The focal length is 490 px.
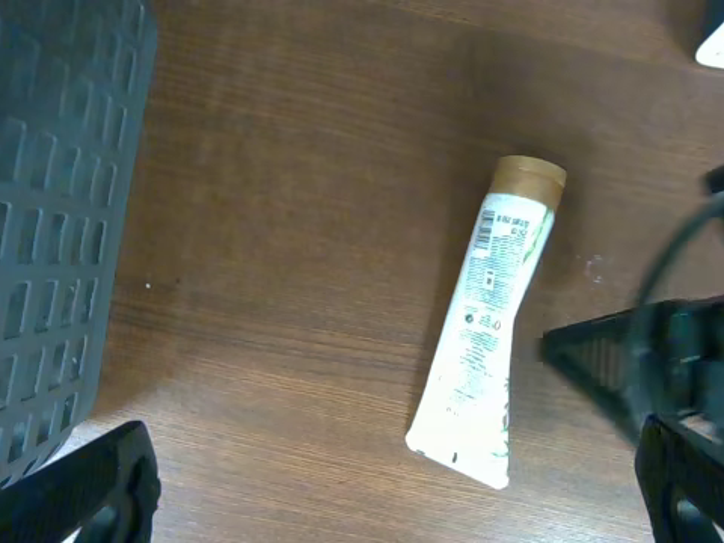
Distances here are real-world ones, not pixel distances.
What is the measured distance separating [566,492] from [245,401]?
24.4 centimetres

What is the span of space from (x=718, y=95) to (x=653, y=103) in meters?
0.050

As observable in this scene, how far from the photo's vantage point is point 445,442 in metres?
0.326

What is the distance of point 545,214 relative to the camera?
304 millimetres

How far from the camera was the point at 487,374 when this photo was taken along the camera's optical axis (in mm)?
308

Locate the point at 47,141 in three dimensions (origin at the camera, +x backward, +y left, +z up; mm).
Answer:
(-250, 153, 64)

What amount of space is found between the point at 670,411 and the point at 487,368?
0.431ft

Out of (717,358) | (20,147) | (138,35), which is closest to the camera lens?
(717,358)

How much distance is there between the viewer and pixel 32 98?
232 mm

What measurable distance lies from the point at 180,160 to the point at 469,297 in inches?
9.03

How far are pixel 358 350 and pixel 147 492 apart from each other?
25.9cm

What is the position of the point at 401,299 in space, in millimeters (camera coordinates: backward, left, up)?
(-355, -30, -20)

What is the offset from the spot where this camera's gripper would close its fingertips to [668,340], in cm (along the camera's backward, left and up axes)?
(-8.8, -11.5, 0.7)

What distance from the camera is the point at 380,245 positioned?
1.168ft

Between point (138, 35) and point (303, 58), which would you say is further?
point (303, 58)

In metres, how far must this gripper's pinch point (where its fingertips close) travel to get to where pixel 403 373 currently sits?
0.263

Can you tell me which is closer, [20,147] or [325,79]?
[20,147]

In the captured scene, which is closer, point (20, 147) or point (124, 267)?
point (20, 147)

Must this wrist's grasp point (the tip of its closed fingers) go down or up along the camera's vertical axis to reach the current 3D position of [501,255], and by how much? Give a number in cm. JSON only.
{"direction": "up", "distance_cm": 4.4}

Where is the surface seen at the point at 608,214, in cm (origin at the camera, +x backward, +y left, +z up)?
(-34.7, -18.2, 4.2)

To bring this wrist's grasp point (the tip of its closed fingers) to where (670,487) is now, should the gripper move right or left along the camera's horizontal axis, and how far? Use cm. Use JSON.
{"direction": "right", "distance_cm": 4.4}

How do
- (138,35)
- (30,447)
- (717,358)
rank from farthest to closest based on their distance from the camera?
(138,35) → (30,447) → (717,358)

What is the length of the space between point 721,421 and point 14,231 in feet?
1.022

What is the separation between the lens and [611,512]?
0.344 meters

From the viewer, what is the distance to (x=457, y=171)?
1.160 ft

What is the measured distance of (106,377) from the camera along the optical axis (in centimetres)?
36.6

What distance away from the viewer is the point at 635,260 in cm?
34.5
